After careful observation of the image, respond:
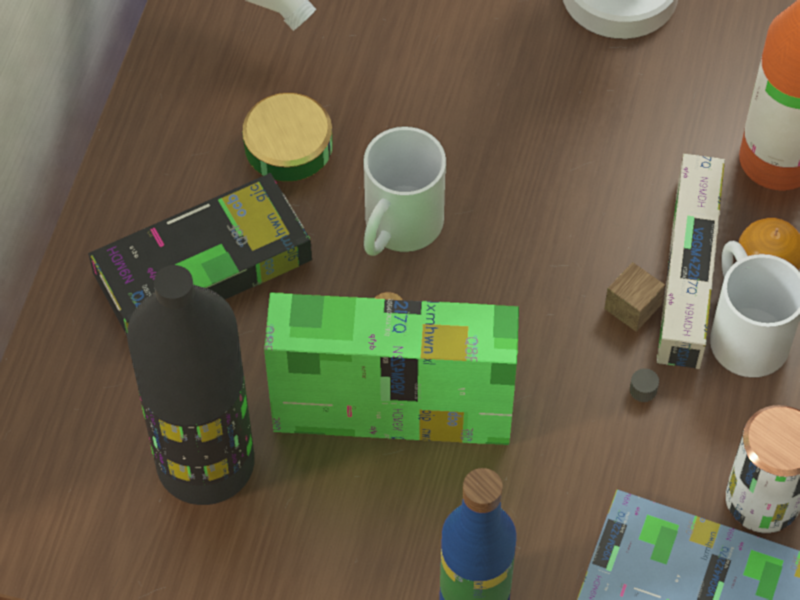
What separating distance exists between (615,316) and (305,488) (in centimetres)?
33.1

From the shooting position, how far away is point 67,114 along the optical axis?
86.17 inches

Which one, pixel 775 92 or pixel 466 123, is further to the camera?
pixel 466 123

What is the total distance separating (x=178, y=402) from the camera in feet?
5.715

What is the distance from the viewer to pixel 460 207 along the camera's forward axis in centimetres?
206.6

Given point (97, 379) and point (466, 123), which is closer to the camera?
point (97, 379)

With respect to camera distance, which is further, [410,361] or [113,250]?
[113,250]

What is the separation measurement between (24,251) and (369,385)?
46.9 cm

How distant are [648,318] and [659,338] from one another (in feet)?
0.073

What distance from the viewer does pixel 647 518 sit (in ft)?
6.192

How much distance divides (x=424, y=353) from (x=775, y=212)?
438 mm

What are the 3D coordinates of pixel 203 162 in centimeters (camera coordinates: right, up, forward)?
(-18.9, 13.2, 209.2)

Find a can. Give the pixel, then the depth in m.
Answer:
(288, 137), 2.064 m

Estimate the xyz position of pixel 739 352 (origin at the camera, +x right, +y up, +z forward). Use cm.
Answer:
(30.3, -4.7, 194.3)

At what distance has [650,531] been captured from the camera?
6.172ft

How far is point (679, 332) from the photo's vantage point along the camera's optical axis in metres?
1.944

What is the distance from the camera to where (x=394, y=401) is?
1.880 meters

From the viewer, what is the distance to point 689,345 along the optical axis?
194.4cm
